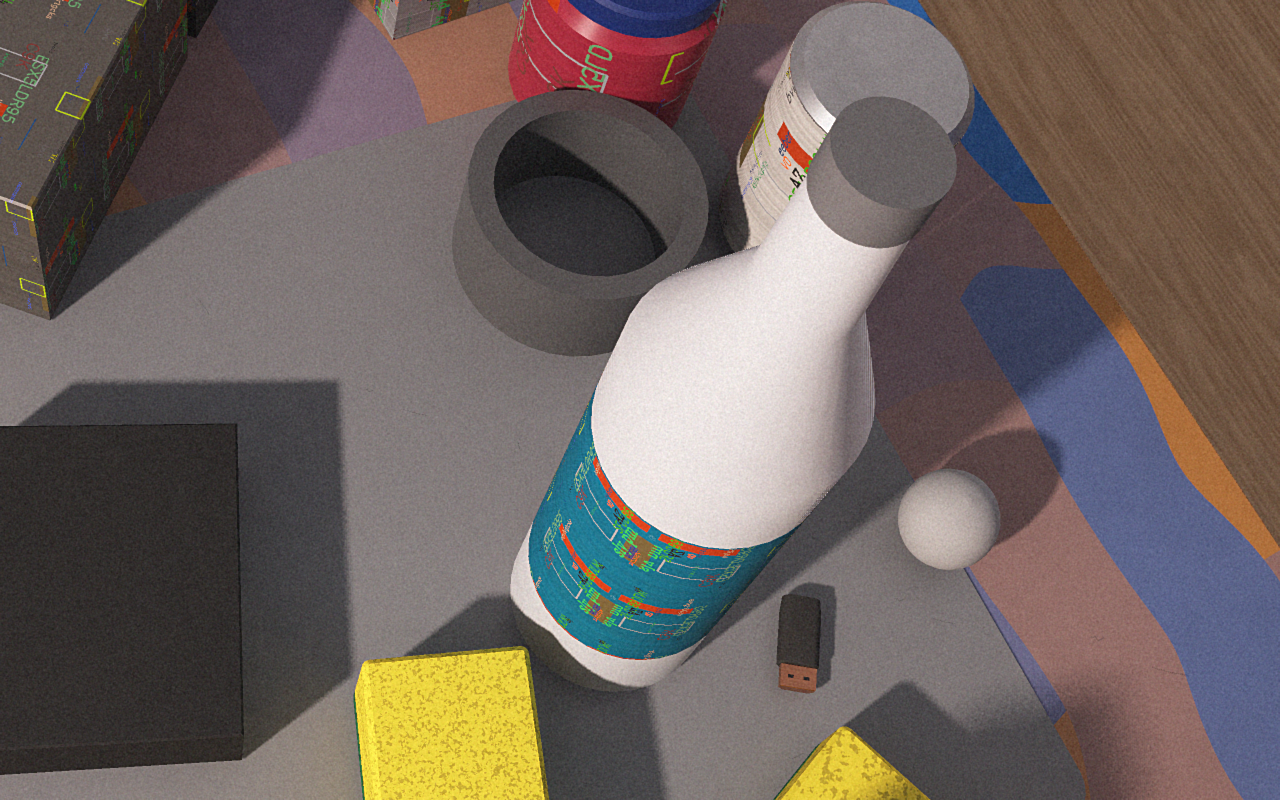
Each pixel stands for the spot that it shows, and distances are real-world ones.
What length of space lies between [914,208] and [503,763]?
273mm

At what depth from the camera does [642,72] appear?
2.206 feet

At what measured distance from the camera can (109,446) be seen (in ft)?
1.928

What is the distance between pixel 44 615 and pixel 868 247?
31.8 centimetres

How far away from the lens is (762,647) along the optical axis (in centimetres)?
64.8

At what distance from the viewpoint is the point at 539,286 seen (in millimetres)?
640

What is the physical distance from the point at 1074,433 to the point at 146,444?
381 mm

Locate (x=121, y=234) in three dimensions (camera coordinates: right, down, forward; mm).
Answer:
(-202, -64, 661)

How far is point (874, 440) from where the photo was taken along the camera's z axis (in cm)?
69.9

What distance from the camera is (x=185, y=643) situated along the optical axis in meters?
0.564

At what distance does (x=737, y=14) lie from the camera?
78.1 cm

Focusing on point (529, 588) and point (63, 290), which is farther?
point (63, 290)

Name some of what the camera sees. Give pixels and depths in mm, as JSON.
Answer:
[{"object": "plug", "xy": [798, 643], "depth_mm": 643}]

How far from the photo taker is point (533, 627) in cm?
61.2

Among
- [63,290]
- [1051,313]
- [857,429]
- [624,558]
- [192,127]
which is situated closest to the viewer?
[857,429]

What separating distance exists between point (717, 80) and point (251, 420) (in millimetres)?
266

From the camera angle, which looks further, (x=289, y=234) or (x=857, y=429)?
(x=289, y=234)

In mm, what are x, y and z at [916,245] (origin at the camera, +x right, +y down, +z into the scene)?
(122, -68, 748)
